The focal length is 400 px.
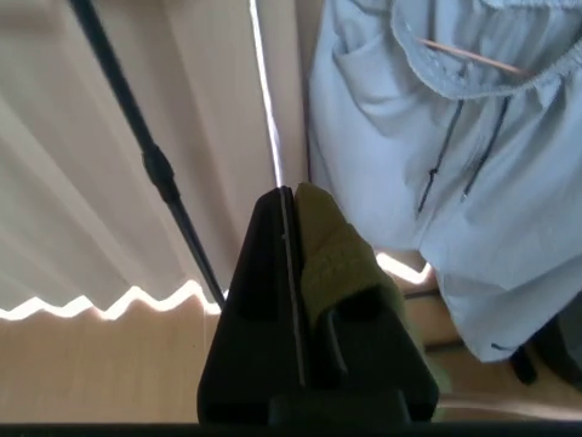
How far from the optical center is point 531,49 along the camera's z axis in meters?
0.433

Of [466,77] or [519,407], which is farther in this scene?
[519,407]

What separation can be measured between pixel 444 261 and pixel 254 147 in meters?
0.416

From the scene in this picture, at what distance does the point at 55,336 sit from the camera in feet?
4.244

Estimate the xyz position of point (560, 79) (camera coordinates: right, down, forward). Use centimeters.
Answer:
(28.6, -14.8, 43.9)

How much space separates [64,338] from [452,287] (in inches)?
48.09

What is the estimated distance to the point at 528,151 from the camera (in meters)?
0.517

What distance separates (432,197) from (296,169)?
0.948 feet

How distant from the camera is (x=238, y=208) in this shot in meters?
0.976

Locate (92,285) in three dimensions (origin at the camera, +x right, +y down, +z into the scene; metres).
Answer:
(-0.620, 0.210, 1.197)

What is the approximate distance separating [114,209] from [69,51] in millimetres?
397

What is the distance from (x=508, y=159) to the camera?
21.23 inches

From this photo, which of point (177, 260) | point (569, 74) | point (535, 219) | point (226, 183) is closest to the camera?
point (569, 74)

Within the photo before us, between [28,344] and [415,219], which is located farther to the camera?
[28,344]

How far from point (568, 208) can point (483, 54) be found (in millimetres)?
233

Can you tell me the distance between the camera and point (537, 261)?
61.8cm

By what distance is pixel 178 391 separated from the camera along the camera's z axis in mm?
1183

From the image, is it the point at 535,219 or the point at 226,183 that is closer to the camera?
the point at 535,219

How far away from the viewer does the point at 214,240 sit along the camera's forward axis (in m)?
1.079

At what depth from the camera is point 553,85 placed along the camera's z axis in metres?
0.445

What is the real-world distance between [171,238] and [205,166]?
0.320 m

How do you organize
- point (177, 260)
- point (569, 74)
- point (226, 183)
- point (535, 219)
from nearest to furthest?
point (569, 74) < point (535, 219) < point (226, 183) < point (177, 260)

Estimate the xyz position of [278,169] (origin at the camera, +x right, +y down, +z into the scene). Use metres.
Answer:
(-0.028, -0.104, 0.840)
